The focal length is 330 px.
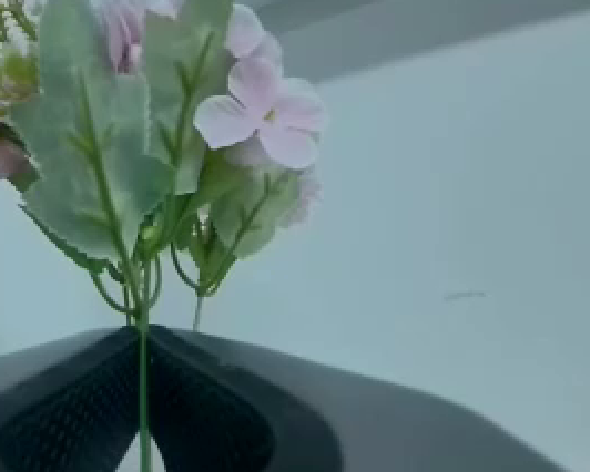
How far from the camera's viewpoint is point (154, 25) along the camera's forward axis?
3.14 inches

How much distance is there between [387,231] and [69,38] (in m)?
0.384

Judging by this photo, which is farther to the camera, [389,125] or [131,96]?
[389,125]

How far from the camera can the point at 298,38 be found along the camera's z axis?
0.416 metres

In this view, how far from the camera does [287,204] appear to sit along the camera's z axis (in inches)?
4.95

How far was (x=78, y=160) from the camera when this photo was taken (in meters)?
0.077

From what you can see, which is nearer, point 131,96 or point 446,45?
point 131,96

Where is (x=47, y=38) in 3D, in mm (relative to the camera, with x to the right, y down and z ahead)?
(-62, -53, 62)

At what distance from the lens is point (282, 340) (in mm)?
438

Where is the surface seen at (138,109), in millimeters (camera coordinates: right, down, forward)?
(-42, -35, 82)

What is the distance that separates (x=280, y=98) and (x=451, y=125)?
347mm

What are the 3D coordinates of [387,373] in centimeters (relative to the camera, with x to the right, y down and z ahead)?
(11.1, 15.7, 41.2)

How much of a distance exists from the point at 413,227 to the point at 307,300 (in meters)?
0.147

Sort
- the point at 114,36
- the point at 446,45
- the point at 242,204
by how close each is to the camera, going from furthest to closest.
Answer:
the point at 446,45, the point at 242,204, the point at 114,36

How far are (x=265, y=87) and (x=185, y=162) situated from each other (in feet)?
0.119

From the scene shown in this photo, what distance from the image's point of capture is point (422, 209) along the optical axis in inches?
15.82

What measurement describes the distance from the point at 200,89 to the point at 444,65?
1.294 ft

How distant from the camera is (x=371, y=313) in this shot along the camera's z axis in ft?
1.363

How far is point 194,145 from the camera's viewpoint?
0.098 meters

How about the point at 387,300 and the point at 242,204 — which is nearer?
the point at 242,204

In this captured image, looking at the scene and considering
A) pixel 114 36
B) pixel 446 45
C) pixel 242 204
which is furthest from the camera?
pixel 446 45

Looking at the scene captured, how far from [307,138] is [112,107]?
66 millimetres

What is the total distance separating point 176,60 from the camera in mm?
86
